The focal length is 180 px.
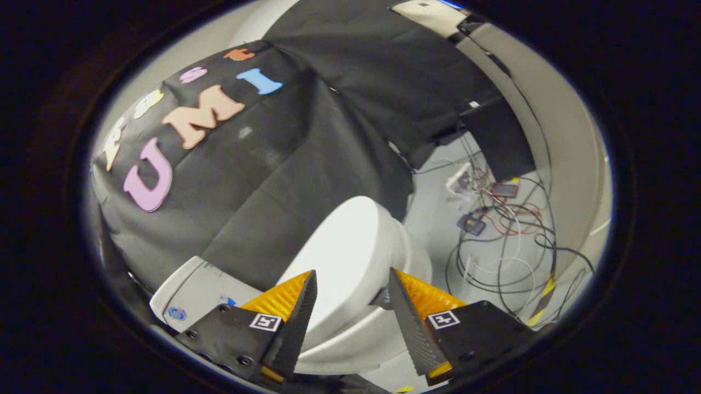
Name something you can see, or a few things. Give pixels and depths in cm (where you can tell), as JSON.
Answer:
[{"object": "shut toilet lid", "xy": [350, 256]}, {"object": "small dark box", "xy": [471, 224], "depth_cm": 50.7}, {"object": "pale grey floor", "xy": [438, 219], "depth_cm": 67.0}, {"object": "white toilet", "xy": [356, 328]}]

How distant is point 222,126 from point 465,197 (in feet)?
3.58

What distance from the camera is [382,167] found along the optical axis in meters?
0.95

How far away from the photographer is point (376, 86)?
2.652ft

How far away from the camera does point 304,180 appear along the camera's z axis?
778mm

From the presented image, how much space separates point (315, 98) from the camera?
0.84 meters

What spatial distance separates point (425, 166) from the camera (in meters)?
1.06

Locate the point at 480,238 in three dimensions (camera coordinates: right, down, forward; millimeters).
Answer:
(388, 120, 444)

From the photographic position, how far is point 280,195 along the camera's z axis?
0.71 metres

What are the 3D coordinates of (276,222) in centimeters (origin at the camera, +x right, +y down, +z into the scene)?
(-31.8, 8.9, 69.1)

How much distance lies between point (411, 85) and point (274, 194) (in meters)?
0.98

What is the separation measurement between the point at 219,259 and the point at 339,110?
1010 mm

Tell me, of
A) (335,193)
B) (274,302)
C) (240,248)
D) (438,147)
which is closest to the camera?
(274,302)

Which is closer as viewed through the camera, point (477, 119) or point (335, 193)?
point (477, 119)

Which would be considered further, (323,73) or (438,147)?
(438,147)

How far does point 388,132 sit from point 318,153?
0.46m

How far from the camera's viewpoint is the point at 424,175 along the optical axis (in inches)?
39.52

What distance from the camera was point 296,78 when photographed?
75.8 cm
